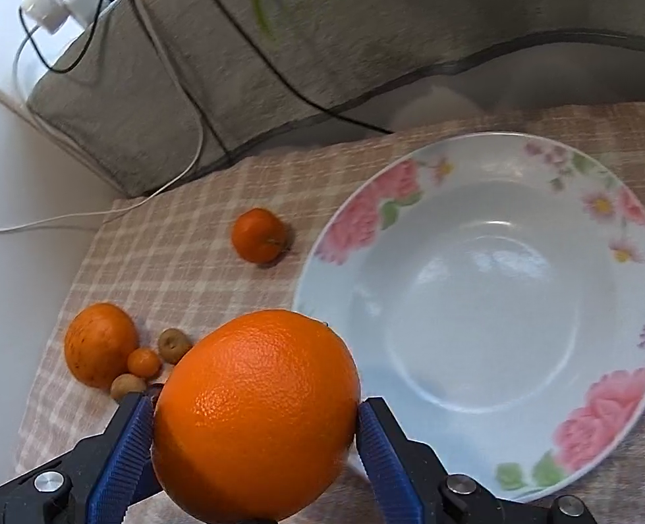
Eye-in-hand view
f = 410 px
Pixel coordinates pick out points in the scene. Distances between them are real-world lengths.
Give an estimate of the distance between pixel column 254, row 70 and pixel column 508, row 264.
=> 23.4cm
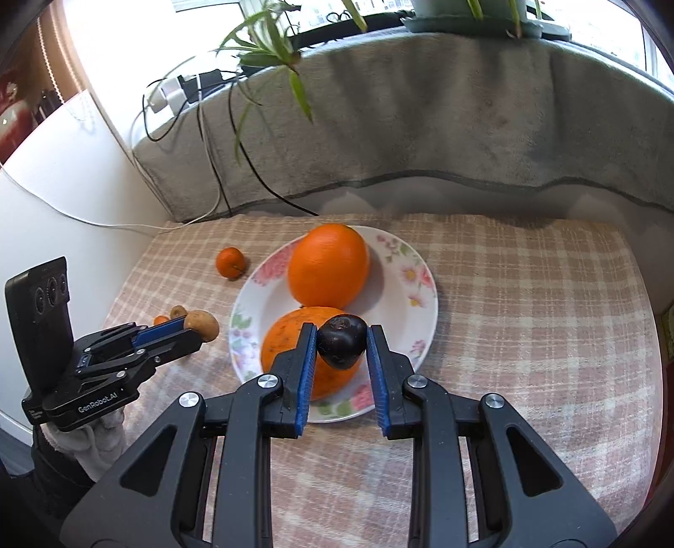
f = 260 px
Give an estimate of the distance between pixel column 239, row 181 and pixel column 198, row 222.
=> 18.4cm
